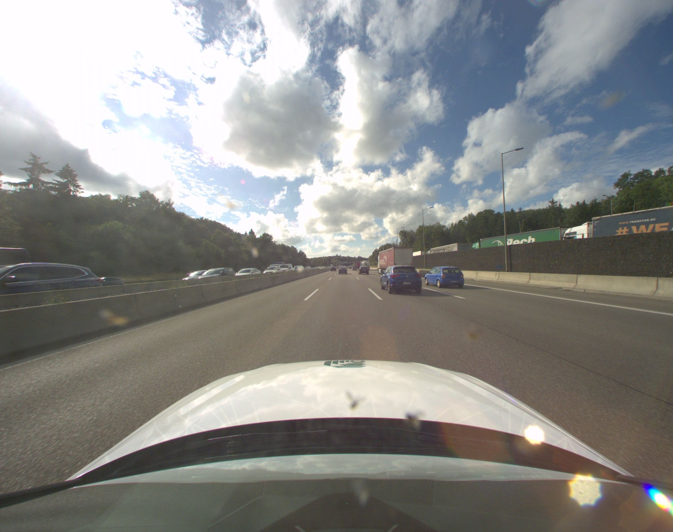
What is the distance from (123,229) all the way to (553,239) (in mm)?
75498

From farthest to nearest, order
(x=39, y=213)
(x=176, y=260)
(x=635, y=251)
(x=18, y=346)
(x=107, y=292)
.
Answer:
1. (x=176, y=260)
2. (x=39, y=213)
3. (x=635, y=251)
4. (x=107, y=292)
5. (x=18, y=346)

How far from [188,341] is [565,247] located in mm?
24932

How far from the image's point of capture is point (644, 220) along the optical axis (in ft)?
55.7

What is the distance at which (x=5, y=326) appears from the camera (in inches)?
183

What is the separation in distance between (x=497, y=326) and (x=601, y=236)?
58.3 feet

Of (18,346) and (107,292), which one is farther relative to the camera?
(107,292)

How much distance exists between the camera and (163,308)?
856 centimetres

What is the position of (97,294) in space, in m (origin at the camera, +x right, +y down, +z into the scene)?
(-7.46, 0.90, 7.70)

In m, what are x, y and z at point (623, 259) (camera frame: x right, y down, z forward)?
(17.64, -0.30, 15.73)

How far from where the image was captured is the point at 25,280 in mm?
7099

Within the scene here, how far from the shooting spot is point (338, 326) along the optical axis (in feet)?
21.2

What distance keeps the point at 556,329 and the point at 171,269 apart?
7347 cm

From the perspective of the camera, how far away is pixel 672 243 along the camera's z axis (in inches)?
536

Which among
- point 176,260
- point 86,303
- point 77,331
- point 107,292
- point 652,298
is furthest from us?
point 176,260

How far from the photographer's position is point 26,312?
4994 millimetres

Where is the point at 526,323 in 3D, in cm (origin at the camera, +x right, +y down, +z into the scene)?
(468, 148, 636)

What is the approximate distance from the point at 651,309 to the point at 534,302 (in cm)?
290

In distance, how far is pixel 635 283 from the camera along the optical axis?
11.2 metres

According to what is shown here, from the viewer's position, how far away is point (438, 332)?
18.4ft

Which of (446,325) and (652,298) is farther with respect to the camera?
(652,298)

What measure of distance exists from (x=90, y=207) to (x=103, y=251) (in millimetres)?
28044

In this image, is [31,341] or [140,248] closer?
[31,341]
